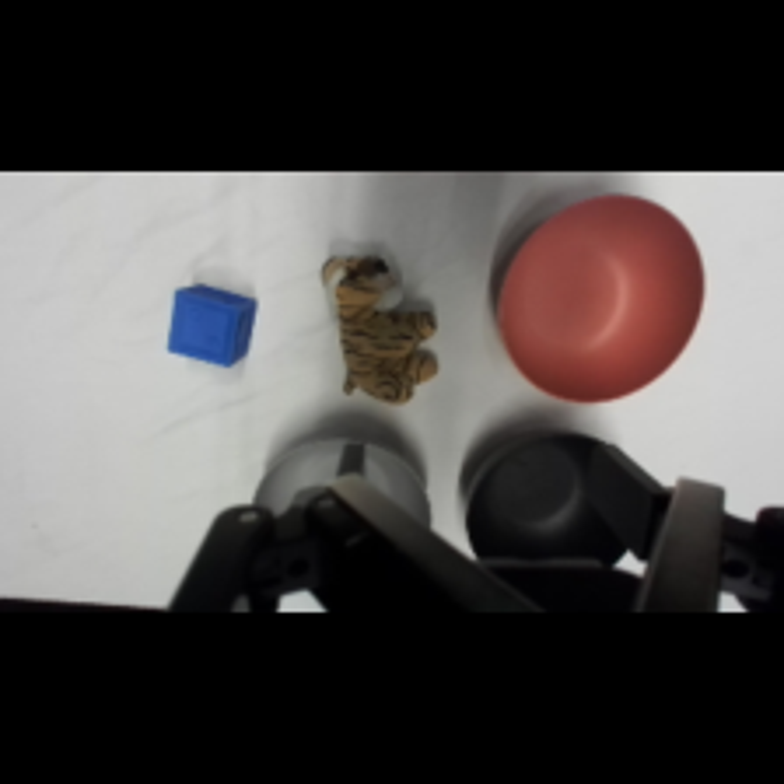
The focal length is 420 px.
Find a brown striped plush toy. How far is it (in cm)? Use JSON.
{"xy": [383, 355], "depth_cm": 36.3}
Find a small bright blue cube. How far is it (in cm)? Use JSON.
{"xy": [211, 323], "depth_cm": 37.1}
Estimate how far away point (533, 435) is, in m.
0.434
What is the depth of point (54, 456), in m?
0.452
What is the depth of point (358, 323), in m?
0.374
